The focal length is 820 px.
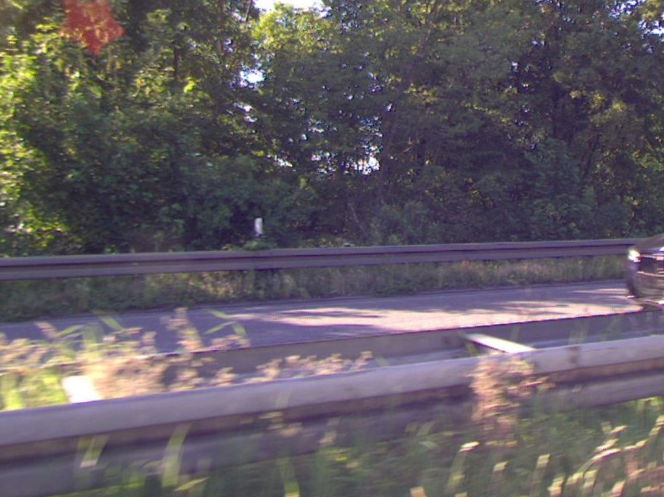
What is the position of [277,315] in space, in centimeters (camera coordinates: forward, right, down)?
(1095, -66, 82)

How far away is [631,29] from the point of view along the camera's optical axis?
66.1 ft

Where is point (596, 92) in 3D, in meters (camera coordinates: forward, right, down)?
(20.69, 6.94, -3.92)

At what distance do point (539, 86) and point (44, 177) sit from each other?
44.5 feet

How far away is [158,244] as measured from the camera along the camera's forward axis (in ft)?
53.0

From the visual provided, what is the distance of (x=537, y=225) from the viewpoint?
760 inches

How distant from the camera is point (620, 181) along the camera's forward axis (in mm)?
21467

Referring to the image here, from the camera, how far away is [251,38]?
40776mm

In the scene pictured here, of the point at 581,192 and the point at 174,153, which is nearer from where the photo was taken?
the point at 174,153

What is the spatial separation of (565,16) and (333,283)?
14904 mm

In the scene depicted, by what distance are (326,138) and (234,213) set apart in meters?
6.23

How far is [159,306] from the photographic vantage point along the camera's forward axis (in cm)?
1243

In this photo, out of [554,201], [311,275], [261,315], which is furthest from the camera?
[554,201]

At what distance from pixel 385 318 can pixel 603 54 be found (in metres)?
13.1

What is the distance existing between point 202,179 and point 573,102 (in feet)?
45.4

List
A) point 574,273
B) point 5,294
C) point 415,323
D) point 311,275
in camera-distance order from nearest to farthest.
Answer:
1. point 415,323
2. point 5,294
3. point 311,275
4. point 574,273

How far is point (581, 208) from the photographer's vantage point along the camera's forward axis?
1963 cm

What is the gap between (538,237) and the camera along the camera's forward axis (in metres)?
15.8

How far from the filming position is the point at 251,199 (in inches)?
668

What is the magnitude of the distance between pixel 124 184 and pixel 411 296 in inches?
243

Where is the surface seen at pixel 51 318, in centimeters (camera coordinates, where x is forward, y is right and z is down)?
(1123, -355, 83)

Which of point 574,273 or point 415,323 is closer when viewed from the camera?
point 415,323
